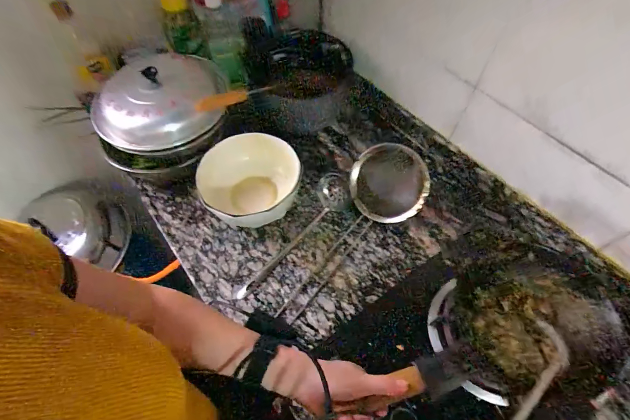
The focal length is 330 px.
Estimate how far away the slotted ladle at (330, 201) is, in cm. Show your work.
Edge pixels: (338, 172), (242, 299)
True size ≈ 31.0 cm
Size in the image = √((338 - 242)² + (299 - 172)²) = 159 px
Depth = focal length · true size / size in the image = 330 · 31.0 / 159 = 64.3 cm
